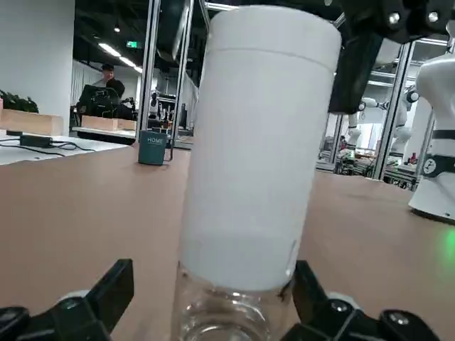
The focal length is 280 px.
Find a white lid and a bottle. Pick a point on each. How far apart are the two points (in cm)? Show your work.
White lid: pixel (274, 28), depth ≈ 10.4 cm
Bottle: pixel (272, 53), depth ≈ 10.5 cm
Gap in the image plane ≈ 0.9 cm
Depth gap = 10.5 − 10.4 = 0.1 cm
Straight-line distance = √(gap in the image plane² + depth gap²) = √(0.9² + 0.1²) = 0.9 cm
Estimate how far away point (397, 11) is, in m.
0.20
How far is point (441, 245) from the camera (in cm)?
44.7
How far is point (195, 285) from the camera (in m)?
0.13
